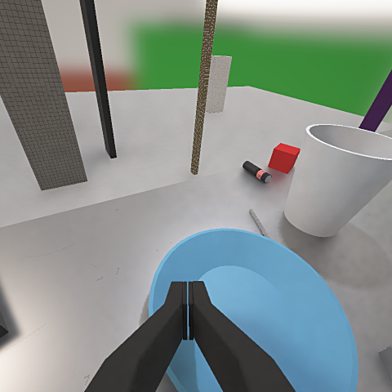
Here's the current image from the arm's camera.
(1) How deep is the battery relative to the fingertips, in the gripper's pointing direction? Tell me briefly.
Solution: I'd say 7.6 inches.
(2) Shift needed to aim at the block, excluding any forward motion? Tell me briefly.
Solution: Translate 6.3 inches right and 4.8 inches up.
(3) Check the distance from my fingertips to the cup. Tell me briefly.
Solution: The gap is 6.6 inches.
(4) Tell me the sideways distance I'd have to cover to line up with the battery. Tell me briefly.
Solution: 4.3 inches right, roughly.
